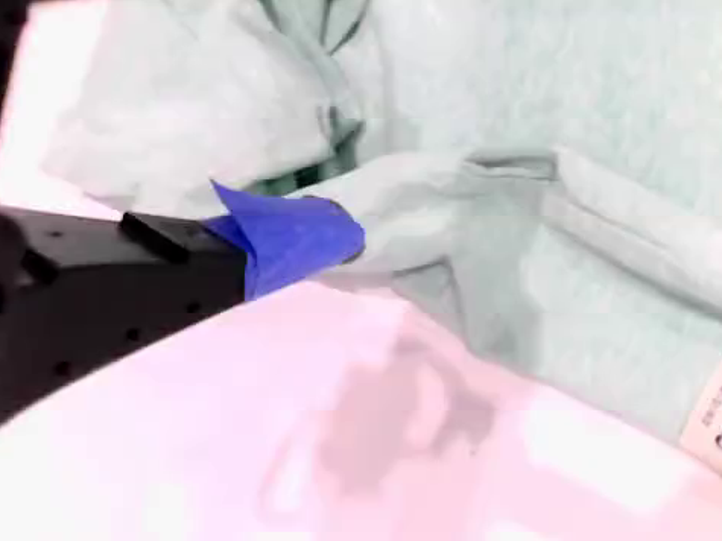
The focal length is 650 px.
Which is nearer to the camera, would you say: the point at x=5, y=476 or the point at x=500, y=465? Use a full sentence. Of the point at x=5, y=476 and the point at x=500, y=465, the shallower in depth is the point at x=500, y=465.
Need depth of the point at x=555, y=465 from the camera. Use a full sentence. From where the picture was taken, the point at x=555, y=465 is about 148mm away.
Depth of the point at x=506, y=446 from the viewer? Use a full sentence. From the lens, the point at x=506, y=446 is about 155mm away.
